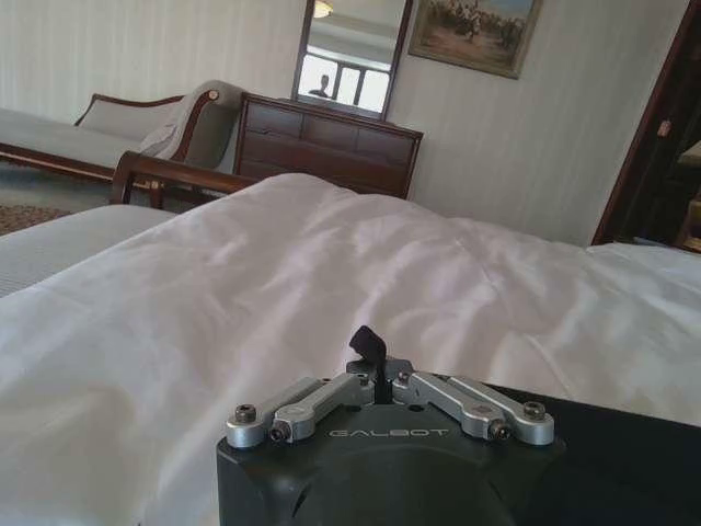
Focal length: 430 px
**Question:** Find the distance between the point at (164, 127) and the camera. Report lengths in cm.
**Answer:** 264

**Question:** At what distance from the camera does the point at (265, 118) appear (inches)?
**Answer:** 107

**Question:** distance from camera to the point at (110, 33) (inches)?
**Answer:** 119

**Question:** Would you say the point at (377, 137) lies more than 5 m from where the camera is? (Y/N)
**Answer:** N

